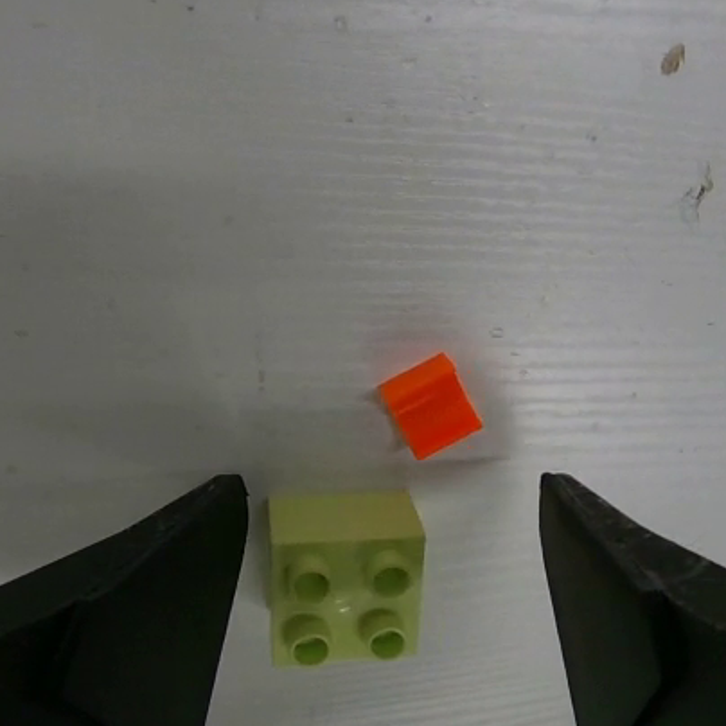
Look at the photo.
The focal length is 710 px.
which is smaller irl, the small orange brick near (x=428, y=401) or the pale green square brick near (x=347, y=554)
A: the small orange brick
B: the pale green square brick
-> A
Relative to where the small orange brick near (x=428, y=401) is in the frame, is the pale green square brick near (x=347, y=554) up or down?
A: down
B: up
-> A
